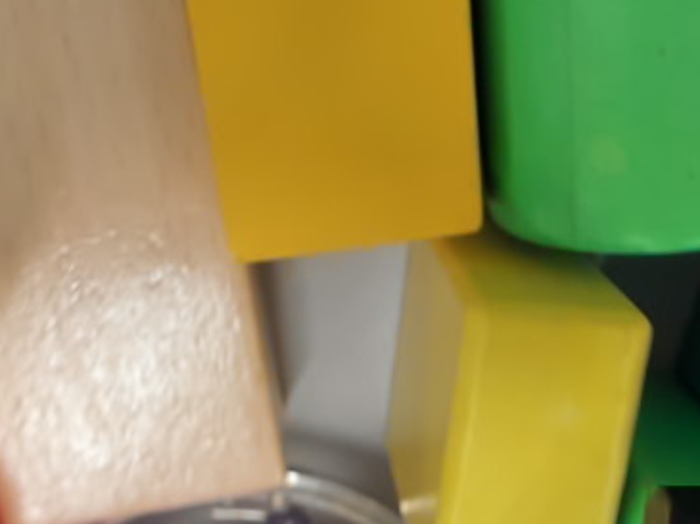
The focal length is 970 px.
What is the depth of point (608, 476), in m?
0.126
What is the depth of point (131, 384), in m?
0.141
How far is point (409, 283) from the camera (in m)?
0.158
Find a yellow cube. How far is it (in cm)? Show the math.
Position in the image: (330, 25)
Edges: (206, 101), (472, 66)
Size in pixels = √((472 − 206)² + (101 − 66)²) = 268 px
Physical size ≈ 3.3 cm
Depth = focal length × physical size / size in pixels = 970 × 3.3 / 268 = 11.9 cm
